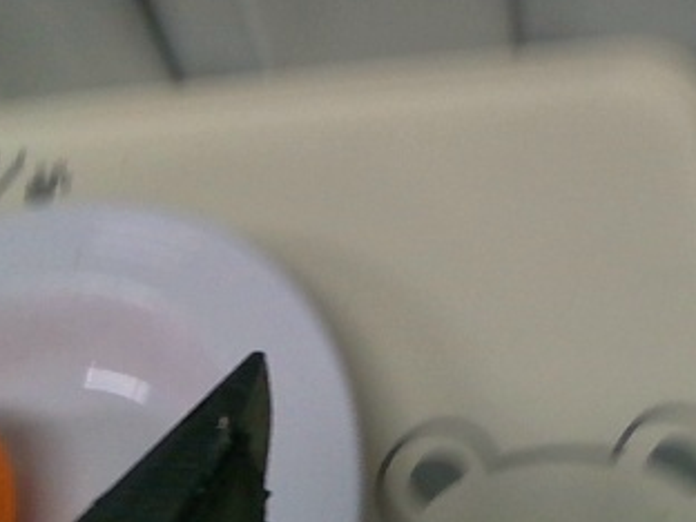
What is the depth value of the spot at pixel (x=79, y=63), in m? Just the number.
0.385
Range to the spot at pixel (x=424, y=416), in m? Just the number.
0.284
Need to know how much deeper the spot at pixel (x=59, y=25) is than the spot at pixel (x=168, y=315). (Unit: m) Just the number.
0.075
